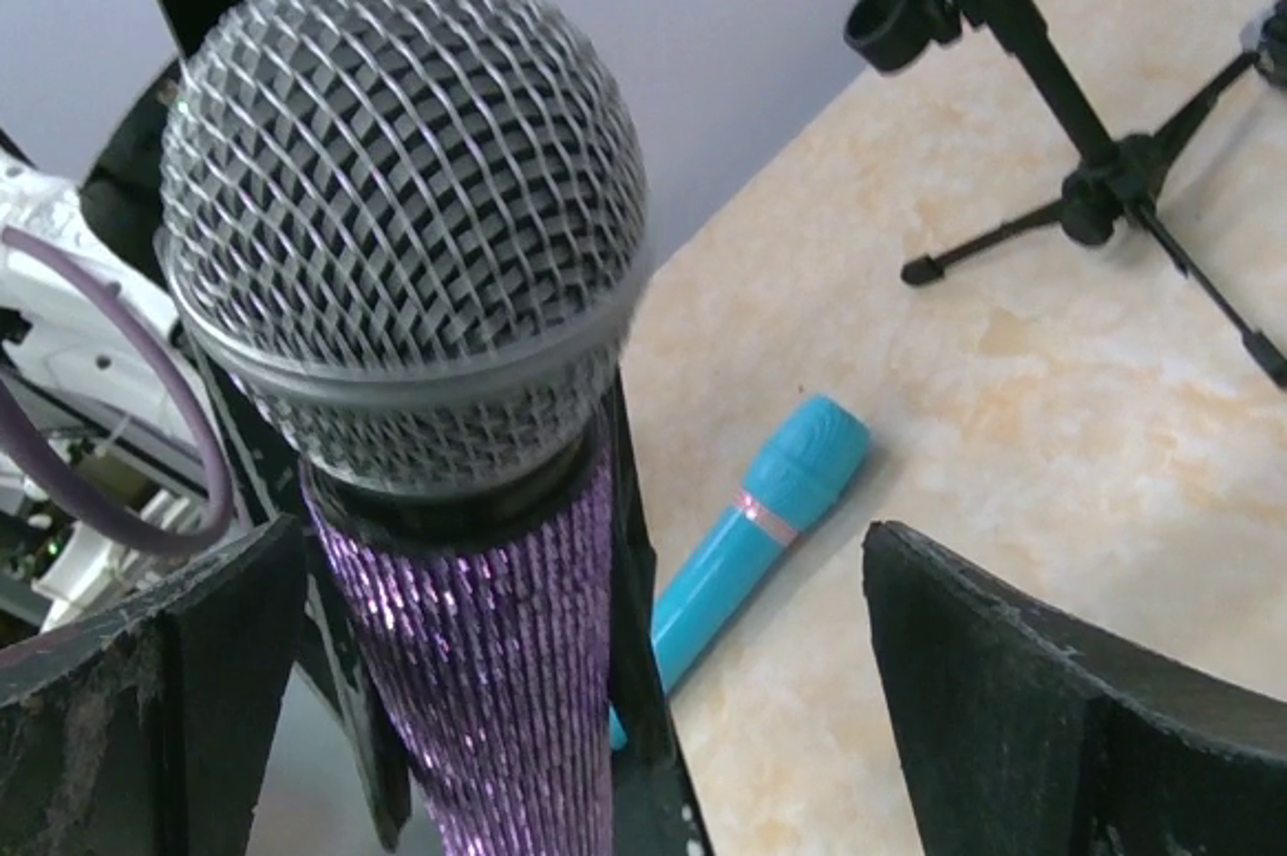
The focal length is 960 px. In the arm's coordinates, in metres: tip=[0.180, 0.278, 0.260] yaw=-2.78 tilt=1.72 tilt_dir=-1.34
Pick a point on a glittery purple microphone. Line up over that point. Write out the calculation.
Glittery purple microphone: pixel (405, 188)
Where the gripper would land: below the picture
Error right in the picture ≈ 0.038 m
Error up in the picture ≈ -0.029 m (measured parallel to the ground, though from here the point appears above the landing spot)
Picture right, in the arm's axes = (cos(yaw), sin(yaw)) = (cos(-2.78), sin(-2.78)) = (-0.935, -0.354)
Picture up, in the arm's axes = (-sin(yaw), cos(yaw)) = (0.354, -0.935)
Move = error right * picture right + error up * picture up = 0.038 * (-0.935, -0.354) + (-0.029) * (0.354, -0.935) = (-0.046, 0.014) m
Goal = tip + move = (0.180, 0.278) + (-0.046, 0.014) = (0.134, 0.292) m
Length of the move = sqrt((-0.046)^2 + 0.014^2) = 0.048 m
Lined up already (within 0.02 m)? 0.048 >= 0.02, so no
